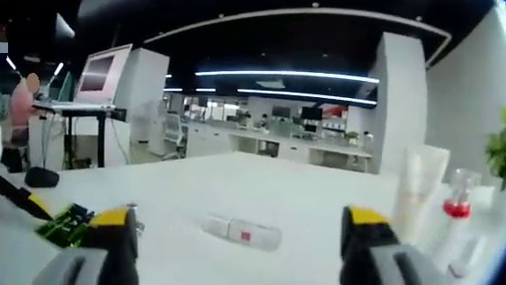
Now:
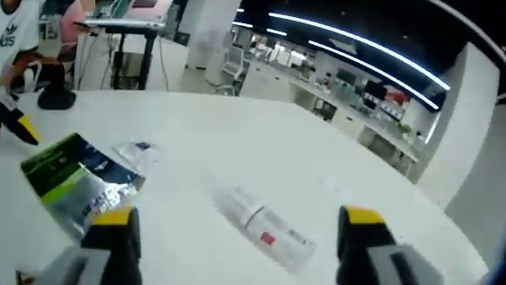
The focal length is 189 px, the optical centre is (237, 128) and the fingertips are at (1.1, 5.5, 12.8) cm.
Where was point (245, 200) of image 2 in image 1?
[220, 219]
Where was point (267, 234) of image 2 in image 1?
[245, 233]
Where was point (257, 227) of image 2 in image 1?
[235, 232]
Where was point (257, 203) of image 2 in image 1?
[230, 218]
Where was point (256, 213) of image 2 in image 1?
[230, 223]
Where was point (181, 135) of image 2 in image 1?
[157, 193]
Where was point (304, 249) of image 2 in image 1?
[274, 235]
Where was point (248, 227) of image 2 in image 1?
[229, 235]
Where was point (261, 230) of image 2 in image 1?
[239, 233]
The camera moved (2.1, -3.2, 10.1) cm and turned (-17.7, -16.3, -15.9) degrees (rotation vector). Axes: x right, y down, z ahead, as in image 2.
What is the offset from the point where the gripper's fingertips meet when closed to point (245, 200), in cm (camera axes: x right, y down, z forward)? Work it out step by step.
Match in image 1: (220, 219)
Lens distortion: too large to triangulate
Depth by eye ≈ 21.0 cm
Right of the camera ≈ 1.0 cm
Down from the camera ≈ 8.5 cm
Offset = (right, down, depth) − fingertips = (1.0, 8.5, 21.0) − (1.1, 5.5, 12.8) = (-0.1, 3.0, 8.2) cm
If I closed now, would that point be between the fingertips? no
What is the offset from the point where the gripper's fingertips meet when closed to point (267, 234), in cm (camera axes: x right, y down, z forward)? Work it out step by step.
Match in image 1: (245, 233)
Lens distortion: significant, but it mostly cancels in the depth
With the camera's turn undone = (245, 233) rotated by (17.7, 16.3, 15.9) degrees = (277, 174)
Shift in y = 174 − 234 = -60 px
Pixels from centre = 174 − 128 = 46 px
Depth = (focal length × move down − pixels from centre × move ahead) / shift = (189 × (-3.2) − 46 × 10.1) / (-60) = (-604.8 − 464.6) / (-60) = -1069.4 / (-60) = 17.8 cm
Right of the camera ≈ 3.2 cm
Down from the camera ≈ 11.3 cm
Offset = (right, down, depth) − fingertips = (3.2, 11.3, 17.8) − (1.1, 5.5, 12.8) = (2.1, 5.8, 5.0) cm
If I closed now, would that point be between the fingertips? no
